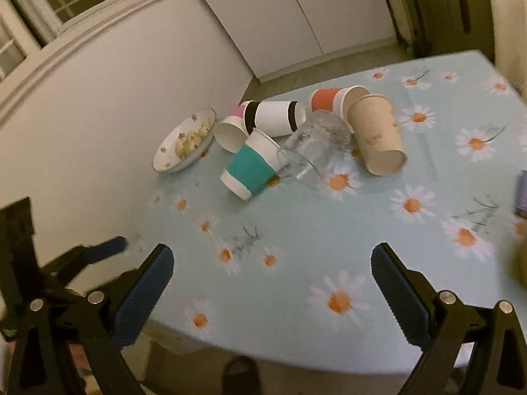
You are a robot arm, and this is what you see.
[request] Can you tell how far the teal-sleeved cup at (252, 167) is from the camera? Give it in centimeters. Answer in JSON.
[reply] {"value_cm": 34.3}
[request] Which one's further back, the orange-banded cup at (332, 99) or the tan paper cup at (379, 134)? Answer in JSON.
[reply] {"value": "orange-banded cup"}
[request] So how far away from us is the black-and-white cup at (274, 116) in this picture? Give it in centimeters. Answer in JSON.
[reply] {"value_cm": 39.4}
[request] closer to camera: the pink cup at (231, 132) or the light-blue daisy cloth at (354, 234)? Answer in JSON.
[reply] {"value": "light-blue daisy cloth"}
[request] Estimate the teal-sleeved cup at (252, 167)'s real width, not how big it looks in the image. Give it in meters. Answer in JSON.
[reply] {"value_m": 0.062}
